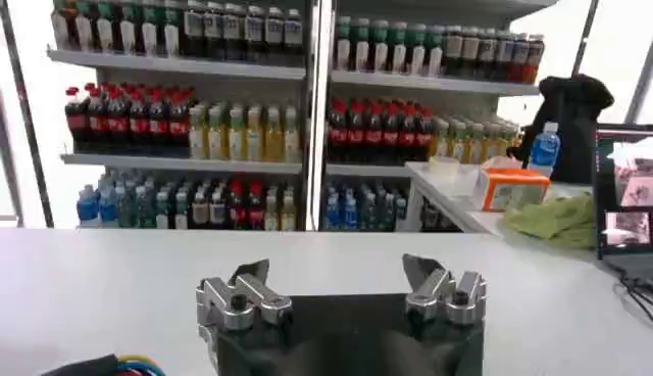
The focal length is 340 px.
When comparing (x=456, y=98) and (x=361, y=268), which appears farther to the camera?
(x=456, y=98)

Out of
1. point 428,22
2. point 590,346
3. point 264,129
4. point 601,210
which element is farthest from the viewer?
point 428,22

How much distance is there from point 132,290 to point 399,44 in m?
1.217

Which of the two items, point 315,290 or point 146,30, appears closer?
point 315,290

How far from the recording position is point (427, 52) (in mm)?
1317

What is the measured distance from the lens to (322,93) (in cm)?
113.7

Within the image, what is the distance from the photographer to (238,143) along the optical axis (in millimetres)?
1307

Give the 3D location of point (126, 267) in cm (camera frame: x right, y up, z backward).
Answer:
(-29.4, -10.4, -48.1)

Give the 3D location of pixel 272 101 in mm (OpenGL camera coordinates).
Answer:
(-274, 439, -1604)

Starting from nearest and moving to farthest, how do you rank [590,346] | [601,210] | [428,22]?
[590,346], [601,210], [428,22]

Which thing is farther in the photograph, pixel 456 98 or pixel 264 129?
pixel 456 98

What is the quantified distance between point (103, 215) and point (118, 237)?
936 millimetres

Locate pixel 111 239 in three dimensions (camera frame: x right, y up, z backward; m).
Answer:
(-0.359, -0.074, -0.549)

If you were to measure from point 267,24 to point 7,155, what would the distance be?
1.669 m

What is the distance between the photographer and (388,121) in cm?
135.8

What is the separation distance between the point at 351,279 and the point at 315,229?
2.756 ft

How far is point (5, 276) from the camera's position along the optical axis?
441 mm

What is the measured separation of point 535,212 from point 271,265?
0.540m

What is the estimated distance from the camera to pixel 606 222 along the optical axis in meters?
0.608

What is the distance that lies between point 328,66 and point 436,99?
753 mm

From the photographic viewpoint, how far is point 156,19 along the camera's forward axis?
118.4 centimetres

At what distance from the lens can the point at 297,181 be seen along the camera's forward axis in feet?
5.174

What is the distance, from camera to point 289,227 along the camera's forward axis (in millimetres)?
1420
